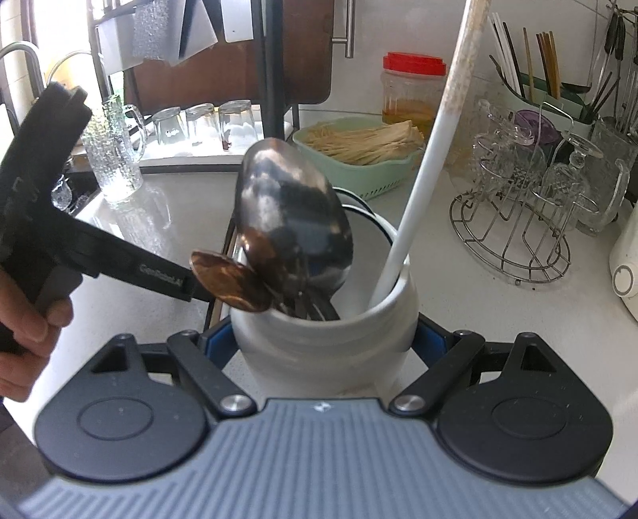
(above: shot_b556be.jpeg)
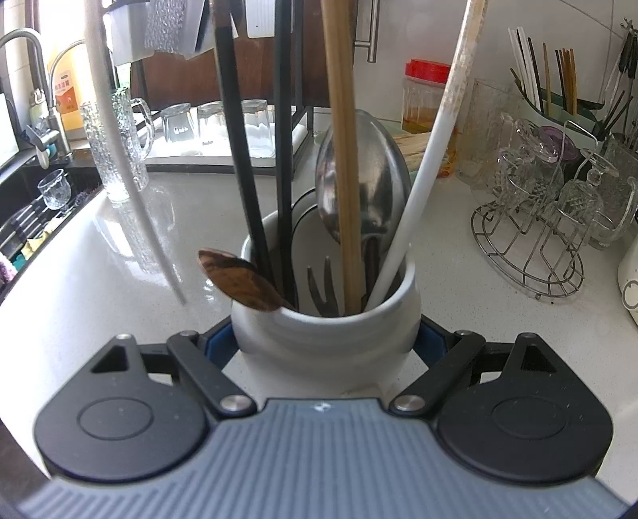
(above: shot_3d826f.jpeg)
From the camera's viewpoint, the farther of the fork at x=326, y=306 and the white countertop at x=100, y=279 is the white countertop.
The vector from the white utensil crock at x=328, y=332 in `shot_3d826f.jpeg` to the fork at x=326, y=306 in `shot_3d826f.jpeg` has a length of 2.0 centimetres.
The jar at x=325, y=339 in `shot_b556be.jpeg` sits 7.9 centimetres from the camera.
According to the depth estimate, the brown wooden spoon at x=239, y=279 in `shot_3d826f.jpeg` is 8.0 centimetres from the camera.
